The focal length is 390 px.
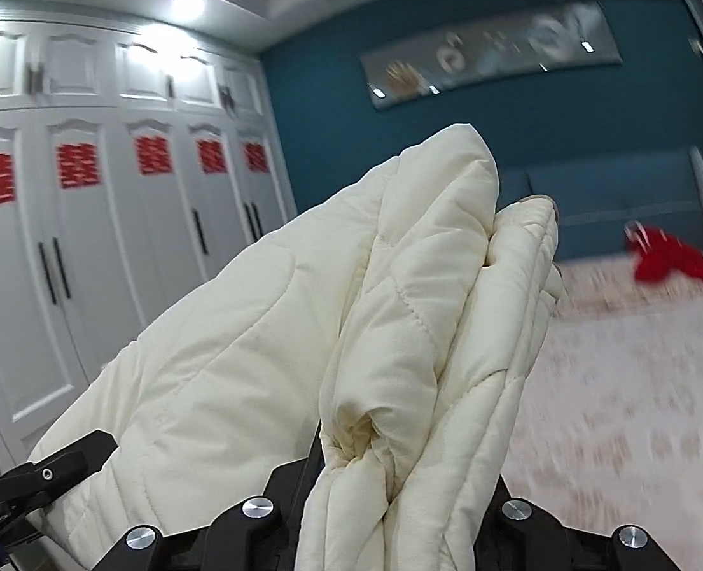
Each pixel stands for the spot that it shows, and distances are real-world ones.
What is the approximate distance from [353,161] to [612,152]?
1.442 metres

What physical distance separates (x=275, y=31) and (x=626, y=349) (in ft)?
8.521

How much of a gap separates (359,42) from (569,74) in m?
1.226

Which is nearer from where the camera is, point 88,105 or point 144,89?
point 88,105

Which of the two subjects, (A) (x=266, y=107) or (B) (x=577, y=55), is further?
(A) (x=266, y=107)

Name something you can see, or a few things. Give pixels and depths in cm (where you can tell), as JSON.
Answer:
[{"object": "teal headboard", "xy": [624, 196], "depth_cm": 152.8}, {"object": "garment", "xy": [414, 304]}]

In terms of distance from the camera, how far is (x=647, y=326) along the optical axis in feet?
3.337

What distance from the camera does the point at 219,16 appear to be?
1836mm

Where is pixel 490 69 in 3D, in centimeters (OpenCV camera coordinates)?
(71.8, -120.7, 183.0)

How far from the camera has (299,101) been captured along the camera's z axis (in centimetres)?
235.2

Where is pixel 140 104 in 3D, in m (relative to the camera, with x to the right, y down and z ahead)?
(-0.985, -0.866, 1.513)

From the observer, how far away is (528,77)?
1.750 m

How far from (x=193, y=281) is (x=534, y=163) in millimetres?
1726

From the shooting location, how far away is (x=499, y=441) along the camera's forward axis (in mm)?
80

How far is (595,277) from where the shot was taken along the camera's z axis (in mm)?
1360

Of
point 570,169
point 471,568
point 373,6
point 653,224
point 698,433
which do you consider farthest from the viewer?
point 373,6

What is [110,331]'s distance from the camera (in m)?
1.265

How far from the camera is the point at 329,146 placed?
231.8cm
